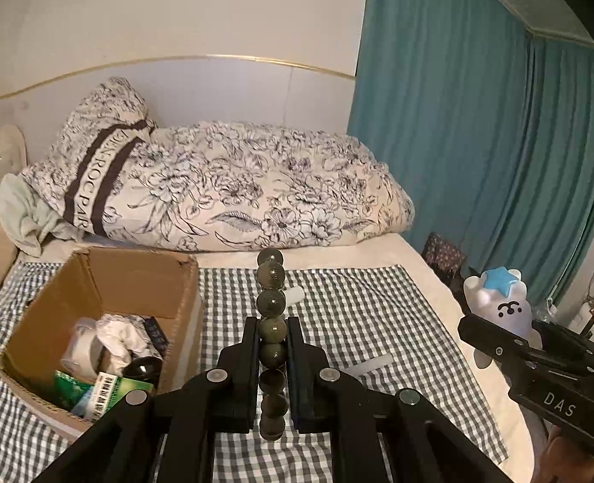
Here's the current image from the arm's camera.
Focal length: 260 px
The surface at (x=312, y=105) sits 1.209 metres from the camera.
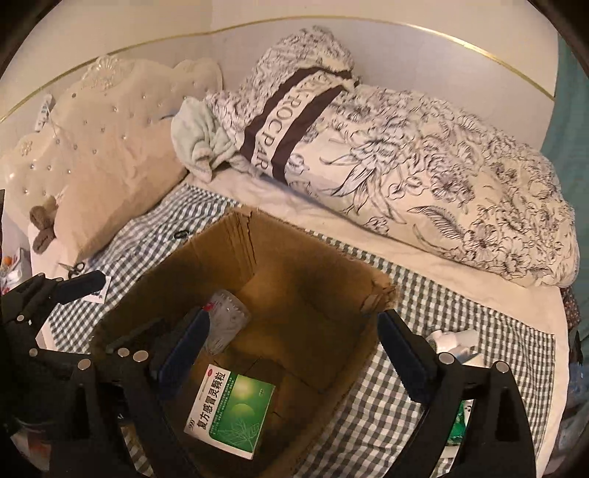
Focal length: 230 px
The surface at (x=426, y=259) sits 0.420 metres from the camera.
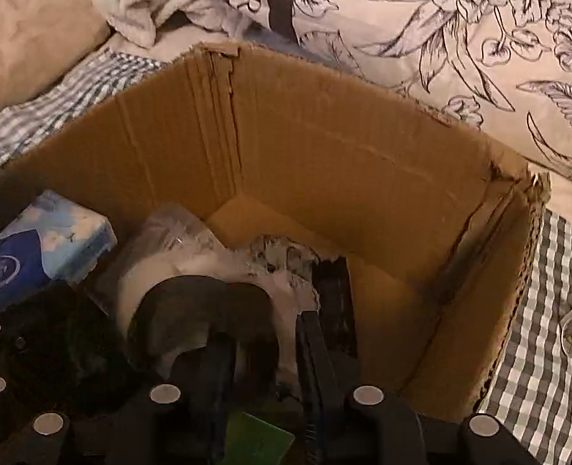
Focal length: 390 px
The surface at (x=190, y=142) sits 0.266 metres from the camera.
